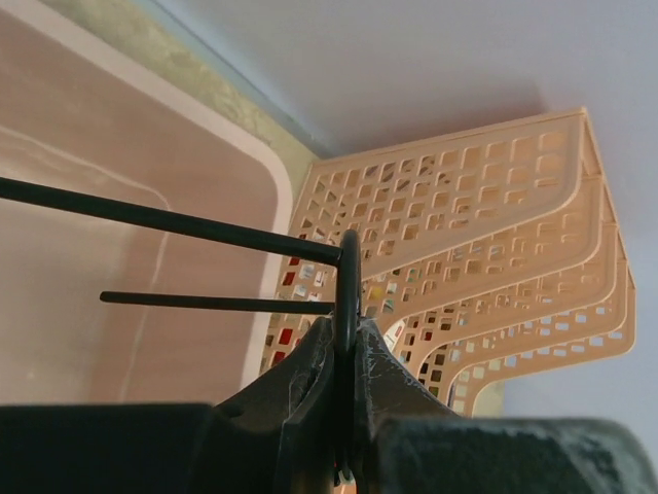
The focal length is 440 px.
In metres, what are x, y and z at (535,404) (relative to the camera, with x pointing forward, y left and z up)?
(0.850, -0.417, -0.319)

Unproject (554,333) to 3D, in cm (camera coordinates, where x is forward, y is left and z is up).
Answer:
(46.9, -25.2, -9.7)

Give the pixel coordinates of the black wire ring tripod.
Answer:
[238, 235]

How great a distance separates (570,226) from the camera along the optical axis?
35.3 centimetres

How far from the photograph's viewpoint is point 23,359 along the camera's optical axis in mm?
285

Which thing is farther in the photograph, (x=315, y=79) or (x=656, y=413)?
(x=656, y=413)

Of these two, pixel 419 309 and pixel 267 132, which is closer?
pixel 419 309

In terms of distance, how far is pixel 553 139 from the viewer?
12.18 inches

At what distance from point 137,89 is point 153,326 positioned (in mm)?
167

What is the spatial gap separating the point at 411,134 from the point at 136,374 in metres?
0.32

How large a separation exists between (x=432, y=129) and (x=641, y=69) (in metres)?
0.18

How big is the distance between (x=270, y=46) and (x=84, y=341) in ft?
0.89

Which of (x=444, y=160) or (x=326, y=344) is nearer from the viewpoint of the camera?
(x=326, y=344)

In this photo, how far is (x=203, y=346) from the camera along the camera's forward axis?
0.27m

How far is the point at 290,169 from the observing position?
0.46 metres

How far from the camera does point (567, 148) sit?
0.976 ft

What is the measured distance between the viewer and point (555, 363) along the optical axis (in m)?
0.52

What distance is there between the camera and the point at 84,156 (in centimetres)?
28.8
